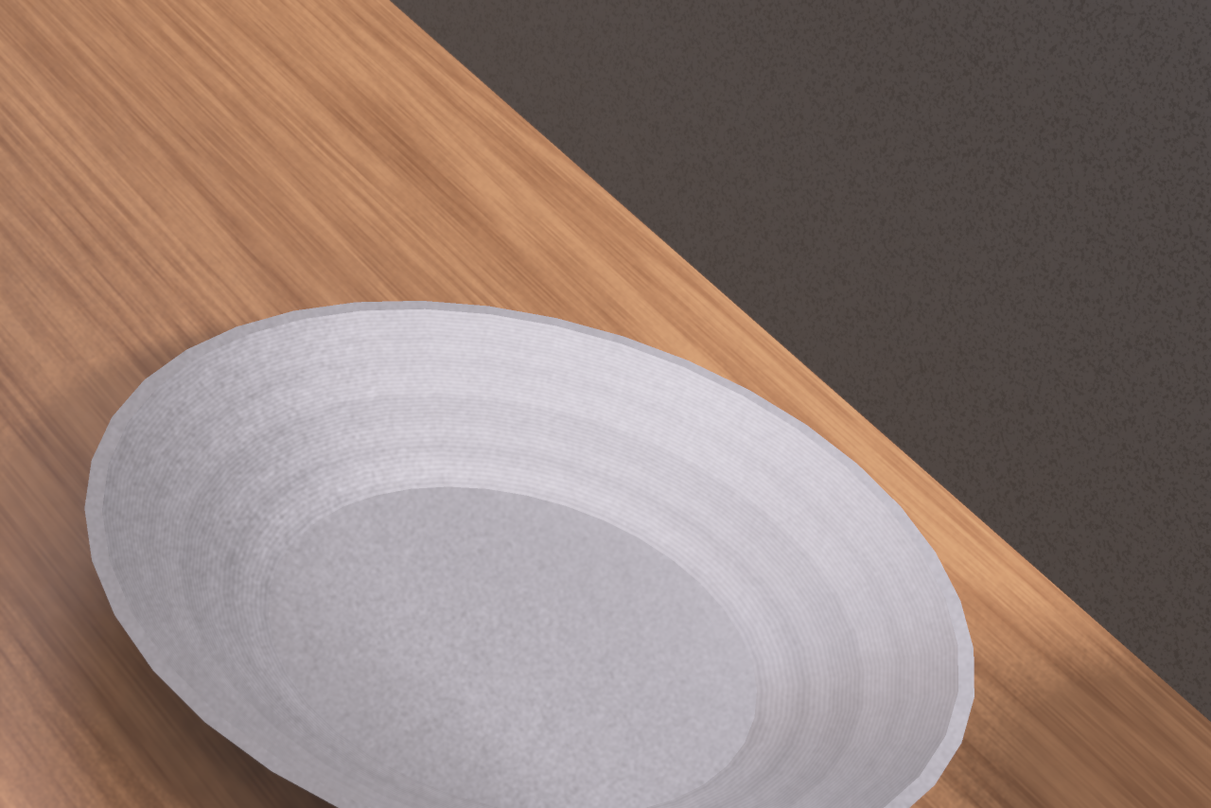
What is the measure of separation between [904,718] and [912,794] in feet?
0.088

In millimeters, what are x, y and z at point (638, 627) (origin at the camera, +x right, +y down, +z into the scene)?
(6, 42, 521)

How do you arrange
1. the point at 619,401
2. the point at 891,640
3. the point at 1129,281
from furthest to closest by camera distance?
the point at 1129,281
the point at 619,401
the point at 891,640

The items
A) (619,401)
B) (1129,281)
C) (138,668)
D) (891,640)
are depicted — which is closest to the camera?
(138,668)

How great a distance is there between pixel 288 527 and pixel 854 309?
50.0 centimetres

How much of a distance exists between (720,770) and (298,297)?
158 mm

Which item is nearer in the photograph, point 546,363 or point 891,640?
point 891,640

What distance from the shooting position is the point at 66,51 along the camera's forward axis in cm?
65.5

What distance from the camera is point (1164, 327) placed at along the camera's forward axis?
883 millimetres

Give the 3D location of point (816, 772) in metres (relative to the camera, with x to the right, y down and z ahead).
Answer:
(0.037, 0.065, 0.486)

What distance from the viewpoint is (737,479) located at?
550mm

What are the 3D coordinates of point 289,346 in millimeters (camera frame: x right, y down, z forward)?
(-61, -11, 538)

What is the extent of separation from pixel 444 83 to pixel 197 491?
0.690ft

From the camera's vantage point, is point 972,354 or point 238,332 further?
point 972,354

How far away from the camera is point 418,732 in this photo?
0.481m

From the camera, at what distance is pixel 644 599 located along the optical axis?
1.734 feet

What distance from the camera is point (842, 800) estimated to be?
18.55 inches

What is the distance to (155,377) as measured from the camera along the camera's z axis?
51.4cm

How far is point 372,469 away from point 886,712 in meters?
0.112

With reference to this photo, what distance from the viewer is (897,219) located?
0.966m

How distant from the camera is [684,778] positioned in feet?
1.602

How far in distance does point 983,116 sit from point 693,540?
417mm

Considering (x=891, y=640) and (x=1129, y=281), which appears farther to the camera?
(x=1129, y=281)
